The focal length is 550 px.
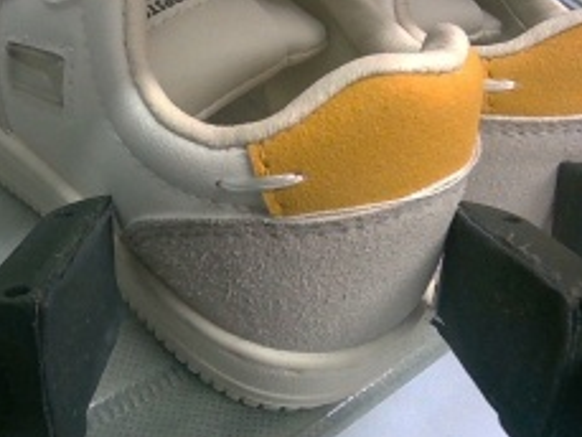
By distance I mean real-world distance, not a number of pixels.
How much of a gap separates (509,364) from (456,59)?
43 millimetres

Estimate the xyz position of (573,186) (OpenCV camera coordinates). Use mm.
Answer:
(58, -7, 121)

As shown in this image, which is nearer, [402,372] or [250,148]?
[250,148]

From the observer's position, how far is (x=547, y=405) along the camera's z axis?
0.242 feet

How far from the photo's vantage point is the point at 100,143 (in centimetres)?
8.6

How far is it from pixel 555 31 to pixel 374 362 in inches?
2.74

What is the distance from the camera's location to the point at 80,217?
8.4 cm

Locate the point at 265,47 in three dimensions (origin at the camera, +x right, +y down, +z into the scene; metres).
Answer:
(-0.005, -0.034, 0.110)

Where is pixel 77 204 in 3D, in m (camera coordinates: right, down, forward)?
(-0.035, -0.002, 0.088)

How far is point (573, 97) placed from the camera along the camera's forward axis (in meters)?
0.11

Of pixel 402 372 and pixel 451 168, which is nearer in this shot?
pixel 451 168

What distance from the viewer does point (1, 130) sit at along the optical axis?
0.12m

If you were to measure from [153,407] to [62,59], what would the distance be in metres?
0.07

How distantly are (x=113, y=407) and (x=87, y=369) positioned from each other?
0.106ft

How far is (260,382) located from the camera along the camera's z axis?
0.11 m

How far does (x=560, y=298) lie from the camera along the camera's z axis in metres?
0.07

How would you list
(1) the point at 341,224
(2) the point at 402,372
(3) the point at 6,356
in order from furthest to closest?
(2) the point at 402,372, (1) the point at 341,224, (3) the point at 6,356

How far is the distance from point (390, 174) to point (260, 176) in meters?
0.02

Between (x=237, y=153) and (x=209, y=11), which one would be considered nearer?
(x=237, y=153)

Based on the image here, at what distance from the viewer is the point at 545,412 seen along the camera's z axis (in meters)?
0.07

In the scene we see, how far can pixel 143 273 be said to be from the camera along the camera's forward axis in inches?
3.67

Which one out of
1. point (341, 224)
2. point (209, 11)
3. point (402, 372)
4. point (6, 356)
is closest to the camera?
point (6, 356)

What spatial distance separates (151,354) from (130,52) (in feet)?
0.21
